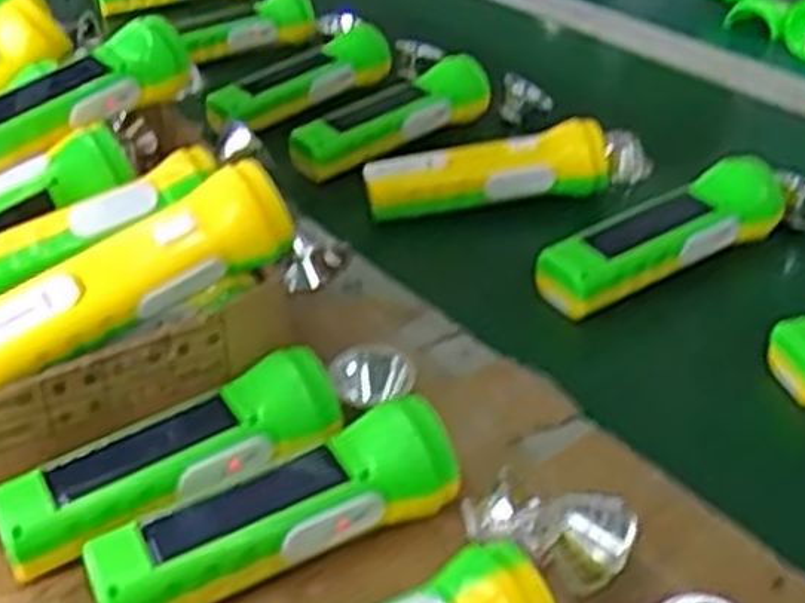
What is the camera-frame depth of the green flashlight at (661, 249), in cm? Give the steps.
Opposite edges: (543, 299), (781, 180)
True span parallel to the image plane ≈ 16.5 cm
Apparent span = sqrt((781 - 543)^2 + (299 - 180)^2) = 266 px
Focal length ≈ 1080 px
Depth = focal length * true span / apparent span = 1080 * 16.5 / 266 = 67.0 cm
